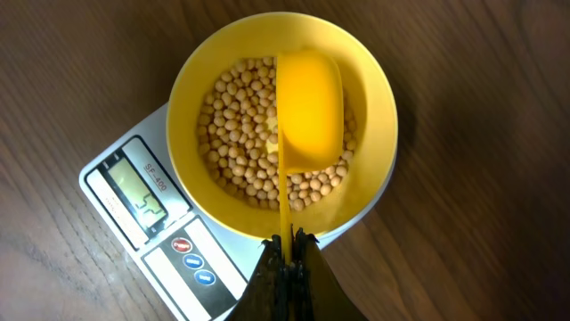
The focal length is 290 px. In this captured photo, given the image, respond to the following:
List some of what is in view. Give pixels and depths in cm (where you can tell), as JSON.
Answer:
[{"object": "yellow scoop", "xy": [311, 107]}, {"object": "scale", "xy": [191, 261], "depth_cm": 20.8}, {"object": "beans", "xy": [236, 126], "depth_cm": 17.6}, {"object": "bowl", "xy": [180, 107], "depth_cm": 15.5}]

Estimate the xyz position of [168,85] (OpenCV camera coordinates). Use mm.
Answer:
(-91, -59, 231)

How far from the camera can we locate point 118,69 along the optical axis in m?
0.230

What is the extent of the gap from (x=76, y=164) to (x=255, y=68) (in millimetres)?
166

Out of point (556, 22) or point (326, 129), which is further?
point (556, 22)

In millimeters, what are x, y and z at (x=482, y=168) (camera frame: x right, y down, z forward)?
(165, 8, 236)

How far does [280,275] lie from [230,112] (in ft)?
0.406

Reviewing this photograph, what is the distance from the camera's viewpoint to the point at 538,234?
0.236m

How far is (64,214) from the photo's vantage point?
22.5 cm

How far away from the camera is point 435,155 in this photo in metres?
0.235

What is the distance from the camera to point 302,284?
6.5 centimetres

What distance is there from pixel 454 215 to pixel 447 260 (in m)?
0.037

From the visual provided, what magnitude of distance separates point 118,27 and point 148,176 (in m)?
0.126

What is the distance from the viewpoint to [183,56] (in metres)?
0.231

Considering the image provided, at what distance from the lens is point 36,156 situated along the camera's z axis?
226 millimetres

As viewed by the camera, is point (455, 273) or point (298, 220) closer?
point (298, 220)

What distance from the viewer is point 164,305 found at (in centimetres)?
22.5

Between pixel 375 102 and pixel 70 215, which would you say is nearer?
pixel 375 102
